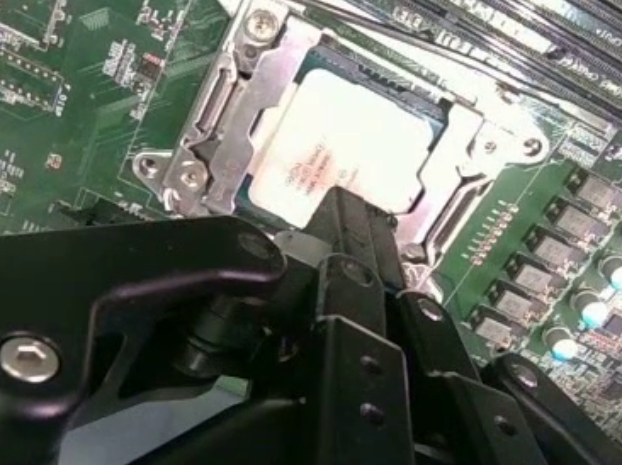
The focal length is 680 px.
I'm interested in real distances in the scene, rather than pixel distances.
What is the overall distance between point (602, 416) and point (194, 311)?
18.3 cm

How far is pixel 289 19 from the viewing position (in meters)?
0.175

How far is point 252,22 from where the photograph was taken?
0.176 m

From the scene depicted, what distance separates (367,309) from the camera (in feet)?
0.372

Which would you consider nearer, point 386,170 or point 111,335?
point 111,335

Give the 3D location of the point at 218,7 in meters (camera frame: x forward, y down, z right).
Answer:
(0.180, -0.059, -0.024)

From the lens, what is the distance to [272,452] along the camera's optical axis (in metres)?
0.080

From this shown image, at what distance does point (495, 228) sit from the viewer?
0.669 ft

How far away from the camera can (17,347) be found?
0.233 feet

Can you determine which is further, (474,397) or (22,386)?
(474,397)

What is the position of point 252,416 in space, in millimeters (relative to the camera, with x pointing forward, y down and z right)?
(85, 24, -7)

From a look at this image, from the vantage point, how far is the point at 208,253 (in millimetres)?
104

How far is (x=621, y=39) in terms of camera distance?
179mm

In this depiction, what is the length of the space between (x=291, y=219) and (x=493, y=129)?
62mm

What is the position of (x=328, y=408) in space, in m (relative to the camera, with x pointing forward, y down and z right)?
(0.081, 0.021, 0.002)

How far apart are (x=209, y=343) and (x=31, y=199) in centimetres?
12.1

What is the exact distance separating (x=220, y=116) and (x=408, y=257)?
69mm

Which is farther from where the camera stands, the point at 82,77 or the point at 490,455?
the point at 82,77

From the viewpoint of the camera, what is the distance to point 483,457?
0.087 m

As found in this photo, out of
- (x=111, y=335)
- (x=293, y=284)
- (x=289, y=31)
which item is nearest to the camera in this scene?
(x=111, y=335)

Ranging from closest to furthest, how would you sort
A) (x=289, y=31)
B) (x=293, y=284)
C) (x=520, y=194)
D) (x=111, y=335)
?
(x=111, y=335), (x=293, y=284), (x=289, y=31), (x=520, y=194)

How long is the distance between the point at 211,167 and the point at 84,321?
116mm

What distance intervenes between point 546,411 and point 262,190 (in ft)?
0.347
